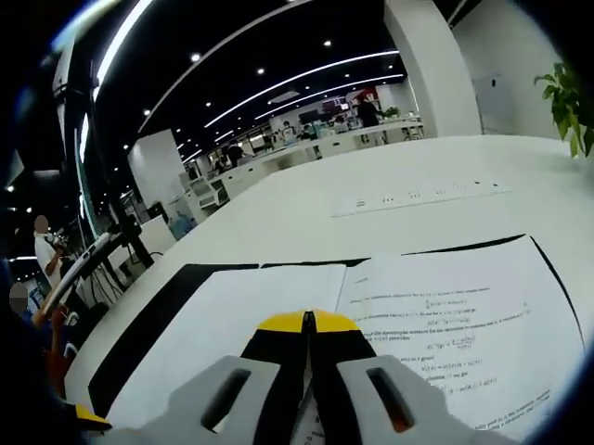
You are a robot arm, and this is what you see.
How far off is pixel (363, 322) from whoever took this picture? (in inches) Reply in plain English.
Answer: The camera is separated from pixel (363, 322) by 4.2 in.
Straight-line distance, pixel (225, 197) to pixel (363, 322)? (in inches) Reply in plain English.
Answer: The vector from pixel (225, 197) to pixel (363, 322) has a length of 124.9 in.
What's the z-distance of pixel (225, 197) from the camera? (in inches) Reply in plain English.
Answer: Pixel (225, 197) is at a depth of 115.9 in.
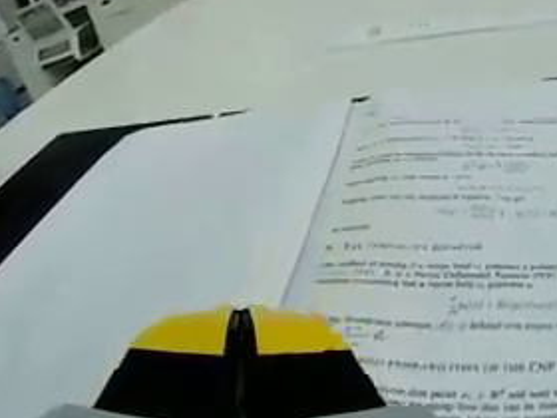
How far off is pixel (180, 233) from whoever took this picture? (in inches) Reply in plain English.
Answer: The camera is separated from pixel (180, 233) by 7.5 in.
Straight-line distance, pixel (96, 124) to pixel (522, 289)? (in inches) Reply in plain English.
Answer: The vector from pixel (96, 124) to pixel (522, 289) has a length of 14.3 in.
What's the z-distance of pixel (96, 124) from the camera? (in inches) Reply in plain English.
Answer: Pixel (96, 124) is at a depth of 14.2 in.
